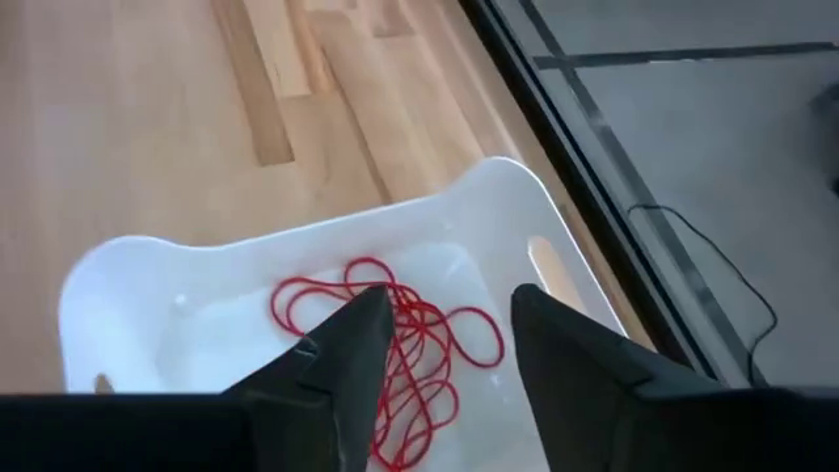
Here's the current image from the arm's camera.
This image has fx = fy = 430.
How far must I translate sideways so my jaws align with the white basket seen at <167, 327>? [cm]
13.0 centimetres left
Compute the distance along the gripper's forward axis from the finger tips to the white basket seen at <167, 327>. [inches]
3.0 inches
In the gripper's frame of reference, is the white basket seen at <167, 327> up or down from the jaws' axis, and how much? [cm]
5.7 centimetres down
